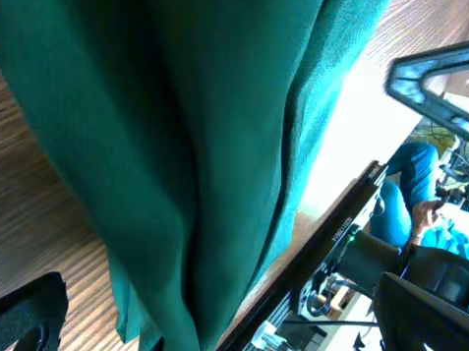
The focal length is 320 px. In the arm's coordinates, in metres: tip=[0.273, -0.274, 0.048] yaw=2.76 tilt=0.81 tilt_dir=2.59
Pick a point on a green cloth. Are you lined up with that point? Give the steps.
Green cloth: pixel (131, 125)
Spot straight below the gripper: (155, 234)
Gap right in the image ≈ 0.003 m
Gap up in the image ≈ 0.039 m
Image right, in the arm's axes = (cos(yaw), sin(yaw)) = (cos(2.76), sin(2.76)) = (-0.928, 0.372)
Image up, in the arm's axes = (-sin(yaw), cos(yaw)) = (-0.372, -0.928)
Move = gap right × image right + gap up × image up = 0.003 × (-0.928, 0.372) + 0.039 × (-0.372, -0.928) = (-0.017, -0.035) m
Goal = tip + move = (0.273, -0.274) + (-0.017, -0.035) = (0.256, -0.309) m
Distance to move = √((-0.017)² + (-0.035)²) = 0.039 m
Lined up (within 0.02 m)? 0.039 ≥ 0.02, so no
